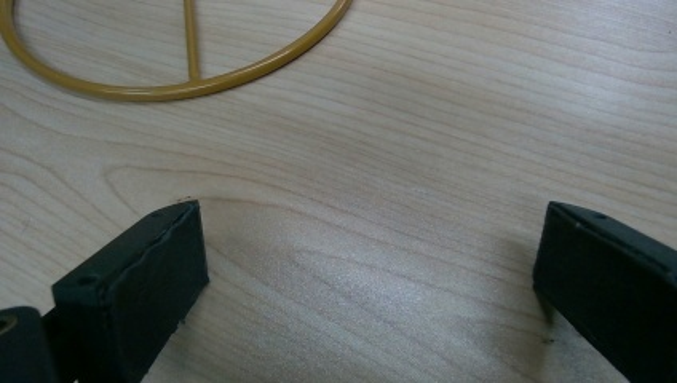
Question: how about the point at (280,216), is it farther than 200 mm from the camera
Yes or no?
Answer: No

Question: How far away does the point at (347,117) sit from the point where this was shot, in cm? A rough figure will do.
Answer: 12 cm

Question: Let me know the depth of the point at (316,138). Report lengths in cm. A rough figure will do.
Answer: 12 cm

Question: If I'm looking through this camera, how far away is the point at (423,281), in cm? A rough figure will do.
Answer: 9 cm

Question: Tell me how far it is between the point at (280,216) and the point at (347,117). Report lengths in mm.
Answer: 42 mm

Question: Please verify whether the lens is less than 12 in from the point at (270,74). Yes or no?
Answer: Yes

